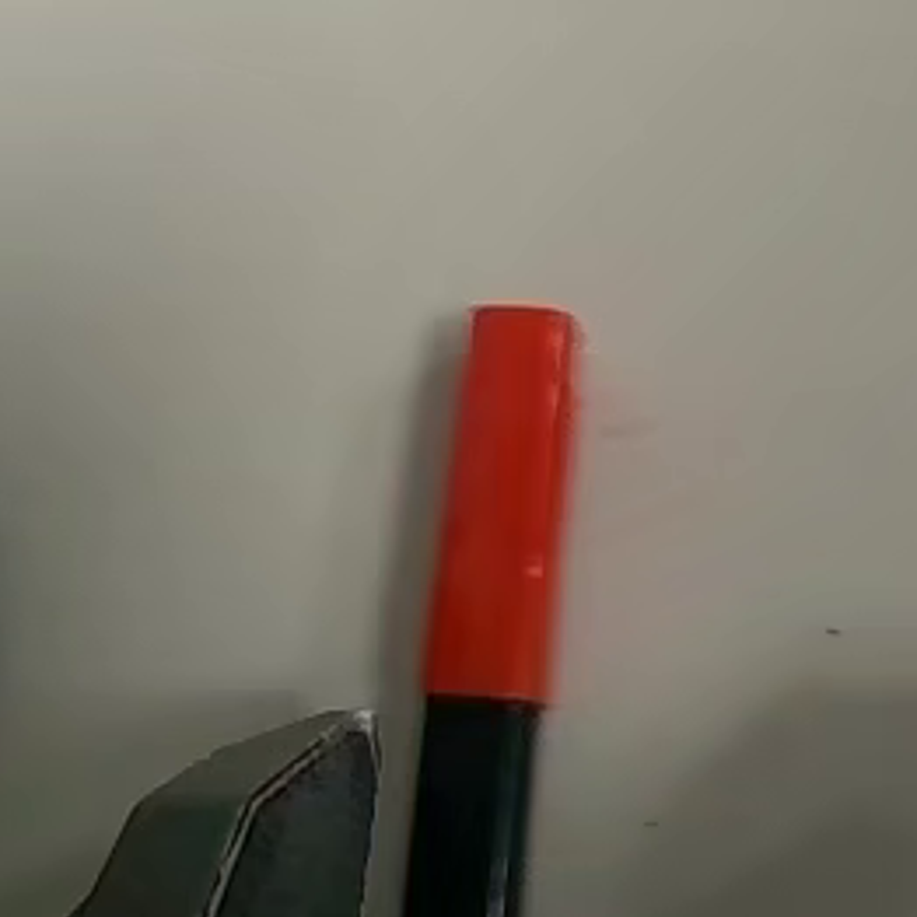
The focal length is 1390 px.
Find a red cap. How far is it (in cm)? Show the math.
Location: (509, 495)
Edge pixels: (484, 696), (523, 306)
Span in the image = √((523 − 484)² + (696 − 306)²) = 392 px
Real span ≈ 3.3 cm
Distance = focal length × real span ÷ span in the image = 1390 × 3.3 ÷ 392 = 11.7 cm
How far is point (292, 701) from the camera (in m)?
0.115
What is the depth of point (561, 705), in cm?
11.5
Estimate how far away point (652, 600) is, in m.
0.115
